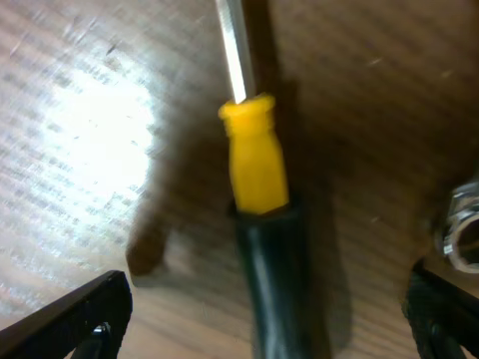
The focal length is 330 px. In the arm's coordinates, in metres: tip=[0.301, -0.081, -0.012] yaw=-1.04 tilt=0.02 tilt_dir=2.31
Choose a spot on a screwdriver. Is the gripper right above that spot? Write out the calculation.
Screwdriver: at (266, 210)
Spot straight below the gripper: (261, 296)
Gap right in the picture ~ 0.001 m
Gap up in the picture ~ 0.033 m
Picture right, in the arm's axes = (cos(yaw), sin(yaw)) = (cos(-1.04), sin(-1.04)) = (0.506, -0.862)
Picture up, in the arm's axes = (-sin(yaw), cos(yaw)) = (0.862, 0.506)
Move = gap right * picture right + gap up * picture up = 0.001 * (0.506, -0.862) + 0.033 * (0.862, 0.506) = (0.029, 0.016) m
Target = tip + move = (0.301, -0.081) + (0.029, 0.016) = (0.330, -0.065) m
Distance to move = sqrt(0.029**2 + 0.016**2) = 0.033 m
Lined up (within 0.02 m)? 0.033 >= 0.02, so no
